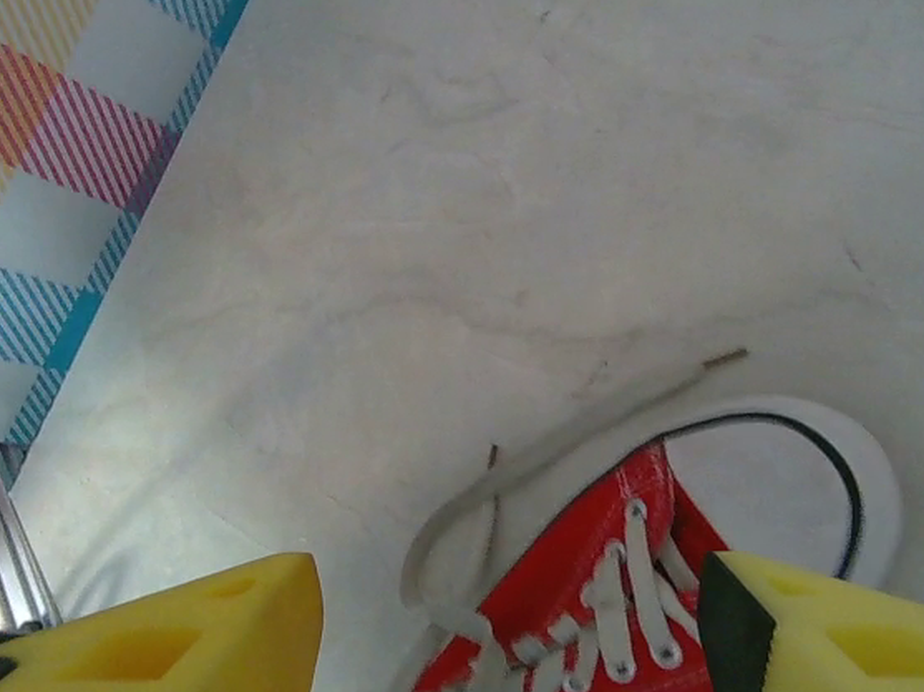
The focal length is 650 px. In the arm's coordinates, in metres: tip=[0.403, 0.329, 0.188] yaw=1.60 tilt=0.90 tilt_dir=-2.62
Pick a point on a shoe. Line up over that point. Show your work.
Shoe: pixel (579, 644)
Going straight down, the gripper lands at: (755, 562)
Error right in the picture ≈ -0.048 m
Error up in the picture ≈ -0.025 m
Picture right, in the arm's axes = (cos(yaw), sin(yaw)) = (cos(1.60), sin(1.60)) = (-0.029, 1.000)
Picture up, in the arm's axes = (-sin(yaw), cos(yaw)) = (-1.000, -0.029)
Move = error right * picture right + error up * picture up = -0.048 * (-0.029, 1.000) + (-0.025) * (-1.000, -0.029) = (0.026, -0.047) m
Target = tip + move = (0.403, 0.329) + (0.026, -0.047) = (0.429, 0.282) m
Distance to move = sqrt(0.026^2 + (-0.047)^2) = 0.054 m
Already lined up (within 0.02 m)? 0.054 >= 0.02, so no
